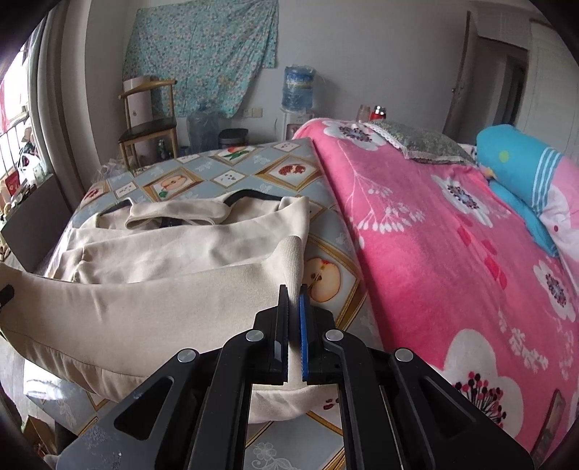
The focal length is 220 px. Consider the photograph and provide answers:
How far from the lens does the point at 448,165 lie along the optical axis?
0.669m

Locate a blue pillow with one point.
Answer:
(514,170)

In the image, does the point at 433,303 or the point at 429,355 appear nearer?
the point at 429,355

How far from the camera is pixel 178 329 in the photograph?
146mm

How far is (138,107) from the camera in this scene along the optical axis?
120.5 cm

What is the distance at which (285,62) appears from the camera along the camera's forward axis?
1412mm

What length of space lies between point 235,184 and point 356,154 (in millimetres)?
326

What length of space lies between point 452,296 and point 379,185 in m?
0.290

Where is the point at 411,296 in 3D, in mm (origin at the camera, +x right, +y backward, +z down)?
(155, -261, 79)

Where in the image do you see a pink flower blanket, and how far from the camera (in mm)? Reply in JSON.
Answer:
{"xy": [452, 253], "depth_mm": 321}

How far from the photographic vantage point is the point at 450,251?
1.067 ft

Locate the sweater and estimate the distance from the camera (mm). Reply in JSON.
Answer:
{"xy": [152, 307], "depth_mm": 151}

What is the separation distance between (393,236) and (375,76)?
194.4 centimetres

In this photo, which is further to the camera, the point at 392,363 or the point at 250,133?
the point at 250,133

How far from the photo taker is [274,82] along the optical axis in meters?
1.534

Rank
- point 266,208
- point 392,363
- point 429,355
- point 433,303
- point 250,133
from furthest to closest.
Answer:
point 250,133 → point 266,208 → point 433,303 → point 429,355 → point 392,363

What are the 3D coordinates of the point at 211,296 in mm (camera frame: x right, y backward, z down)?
(-64, -161, 46)

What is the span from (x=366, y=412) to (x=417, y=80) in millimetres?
2431

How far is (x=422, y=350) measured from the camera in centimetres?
20.7

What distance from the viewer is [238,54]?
1.305 m
